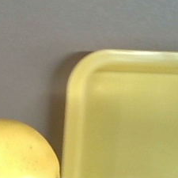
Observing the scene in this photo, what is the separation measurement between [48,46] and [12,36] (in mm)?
35

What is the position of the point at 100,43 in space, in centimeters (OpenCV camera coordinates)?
(0.9, -4.4, 30.8)

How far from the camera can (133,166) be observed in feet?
1.10

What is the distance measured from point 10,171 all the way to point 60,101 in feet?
0.56

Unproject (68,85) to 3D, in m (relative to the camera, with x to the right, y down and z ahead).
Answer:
(-0.020, -0.003, 0.294)

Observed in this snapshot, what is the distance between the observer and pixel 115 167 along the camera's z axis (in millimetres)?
330

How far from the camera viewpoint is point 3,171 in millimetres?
139

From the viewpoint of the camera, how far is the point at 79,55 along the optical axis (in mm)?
306

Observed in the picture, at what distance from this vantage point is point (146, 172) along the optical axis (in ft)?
1.12

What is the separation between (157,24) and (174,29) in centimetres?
1.9

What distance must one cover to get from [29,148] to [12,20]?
17.0 cm

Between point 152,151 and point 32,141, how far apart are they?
213 millimetres

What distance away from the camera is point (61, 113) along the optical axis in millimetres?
310

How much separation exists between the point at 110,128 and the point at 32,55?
0.11 meters

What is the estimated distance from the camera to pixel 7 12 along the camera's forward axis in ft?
0.92

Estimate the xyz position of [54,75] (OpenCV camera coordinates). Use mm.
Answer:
(-35, -13, 302)

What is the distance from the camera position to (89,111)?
31.5cm

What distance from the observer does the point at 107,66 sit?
307 mm
